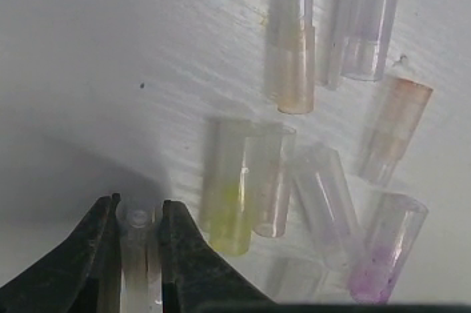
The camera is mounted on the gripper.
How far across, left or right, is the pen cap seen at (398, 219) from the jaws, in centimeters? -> right: 8.2
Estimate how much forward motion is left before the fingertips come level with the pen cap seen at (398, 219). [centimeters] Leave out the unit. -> 0.8
